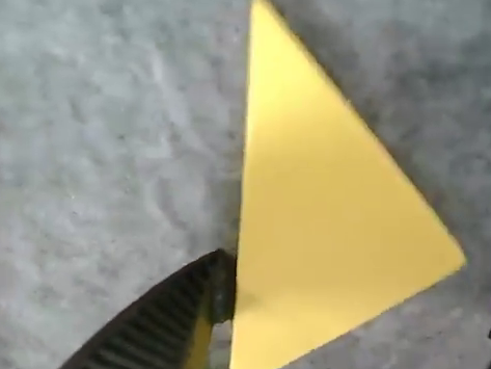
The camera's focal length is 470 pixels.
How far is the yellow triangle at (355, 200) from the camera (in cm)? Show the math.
True size ≈ 3.8 cm
Endpoints: (243, 194), (428, 205)
Size in pixels = √((428 − 243)² + (205 − 194)²) = 185 px
Distance = focal length × true size ÷ size in pixels = 470 × 3.8 ÷ 185 = 9.7 cm
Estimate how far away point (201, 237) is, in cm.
10.7
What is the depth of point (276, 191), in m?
0.098
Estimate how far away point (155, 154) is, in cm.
9.7
